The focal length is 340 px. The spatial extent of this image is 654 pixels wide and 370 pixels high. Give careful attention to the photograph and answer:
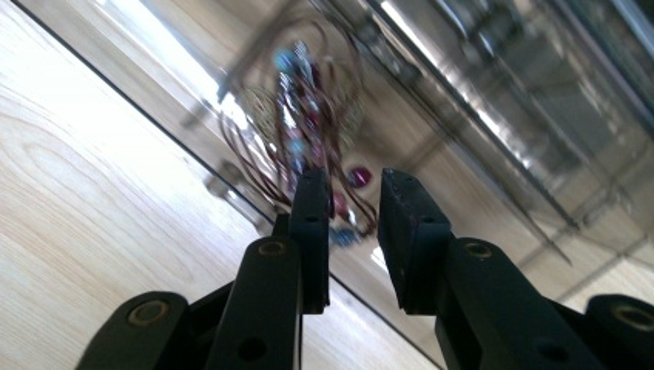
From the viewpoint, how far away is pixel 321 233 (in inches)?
3.01

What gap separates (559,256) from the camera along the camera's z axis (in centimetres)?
19.0

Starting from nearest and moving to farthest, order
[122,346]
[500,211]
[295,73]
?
1. [122,346]
2. [295,73]
3. [500,211]

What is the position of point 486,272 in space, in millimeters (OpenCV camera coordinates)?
(31, 17, 64)

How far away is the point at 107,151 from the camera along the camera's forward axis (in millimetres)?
166

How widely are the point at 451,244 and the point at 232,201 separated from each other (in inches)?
4.95

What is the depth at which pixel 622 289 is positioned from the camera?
0.196 metres

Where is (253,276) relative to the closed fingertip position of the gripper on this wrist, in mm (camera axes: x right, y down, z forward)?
(-22, 11, -49)

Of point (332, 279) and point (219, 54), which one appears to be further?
point (332, 279)

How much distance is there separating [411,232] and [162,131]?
139 millimetres

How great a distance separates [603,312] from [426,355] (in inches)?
6.45

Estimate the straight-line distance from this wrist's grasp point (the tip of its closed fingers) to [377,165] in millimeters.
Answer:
66

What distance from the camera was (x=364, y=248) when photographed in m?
0.183

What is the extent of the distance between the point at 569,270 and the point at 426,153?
112 mm

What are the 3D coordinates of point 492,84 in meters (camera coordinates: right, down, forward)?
(0.083, -0.051, 0.167)

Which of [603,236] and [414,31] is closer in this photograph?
[414,31]

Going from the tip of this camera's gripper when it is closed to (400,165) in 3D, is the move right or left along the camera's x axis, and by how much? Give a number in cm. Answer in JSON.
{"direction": "right", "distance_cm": 2.9}

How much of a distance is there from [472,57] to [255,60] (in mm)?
106

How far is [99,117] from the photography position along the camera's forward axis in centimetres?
16.2

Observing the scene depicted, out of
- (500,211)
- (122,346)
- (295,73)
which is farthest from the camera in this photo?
(500,211)

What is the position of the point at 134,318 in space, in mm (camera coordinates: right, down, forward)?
(-32, 22, 55)

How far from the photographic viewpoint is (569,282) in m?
0.194

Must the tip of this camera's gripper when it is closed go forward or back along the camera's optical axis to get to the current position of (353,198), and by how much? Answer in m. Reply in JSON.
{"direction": "forward", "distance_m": 0.062}

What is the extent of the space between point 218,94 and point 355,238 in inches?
3.98

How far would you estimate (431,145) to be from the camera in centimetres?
17.3

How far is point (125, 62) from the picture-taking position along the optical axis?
0.518 feet

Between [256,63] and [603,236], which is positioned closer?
[256,63]
